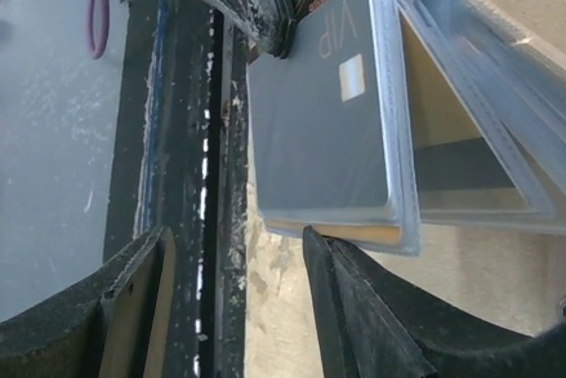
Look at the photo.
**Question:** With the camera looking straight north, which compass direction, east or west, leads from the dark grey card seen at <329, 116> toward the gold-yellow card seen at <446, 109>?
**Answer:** east

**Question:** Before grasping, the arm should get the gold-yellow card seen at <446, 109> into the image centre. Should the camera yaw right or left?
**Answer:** right

